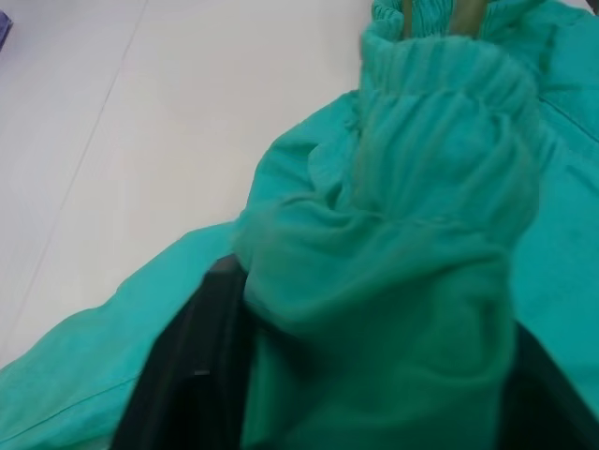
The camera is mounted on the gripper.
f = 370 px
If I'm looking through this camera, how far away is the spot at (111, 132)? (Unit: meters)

Roughly 0.32 meters.

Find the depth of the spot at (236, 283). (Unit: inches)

Roughly 3 inches.

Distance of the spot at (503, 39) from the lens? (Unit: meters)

Roughly 0.19 meters.

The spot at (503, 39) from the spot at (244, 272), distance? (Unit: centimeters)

Roughly 19 centimeters.

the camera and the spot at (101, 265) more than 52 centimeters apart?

Nope.

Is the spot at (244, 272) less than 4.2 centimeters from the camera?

Nope.

